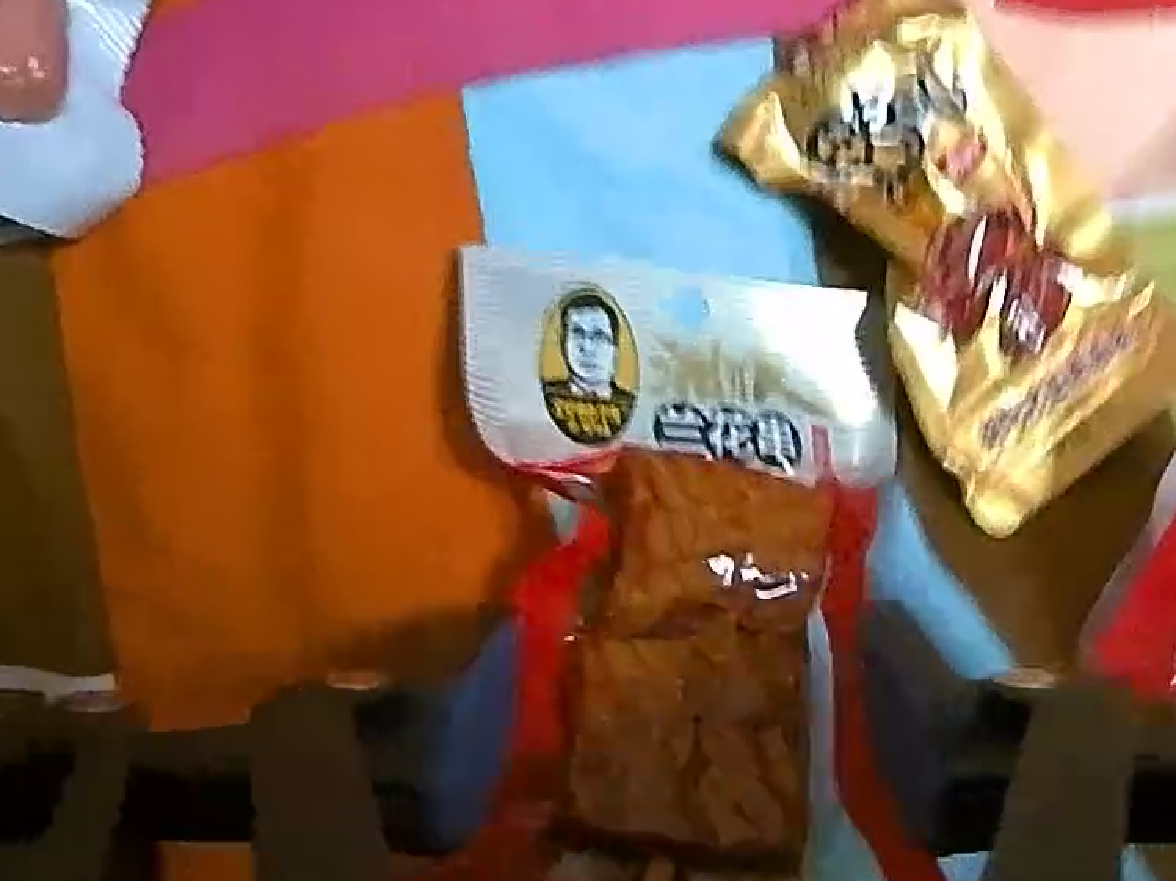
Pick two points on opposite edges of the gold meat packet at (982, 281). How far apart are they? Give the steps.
Real span ~ 9.5 cm
Endpoints: (806, 37), (1107, 454)
Span in pixels = sqrt((1107 - 806)**2 + (454 - 37)**2) = 514 px
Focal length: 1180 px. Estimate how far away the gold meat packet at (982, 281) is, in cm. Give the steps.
Distance = focal length * real span / span in pixels = 1180 * 9.5 / 514 = 21.8 cm
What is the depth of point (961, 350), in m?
0.200
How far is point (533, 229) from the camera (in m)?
0.192
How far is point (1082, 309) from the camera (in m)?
0.203
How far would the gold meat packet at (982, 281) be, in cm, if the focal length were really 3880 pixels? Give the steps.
Distance = focal length * real span / span in pixels = 3880 * 9.5 / 514 = 71.7 cm
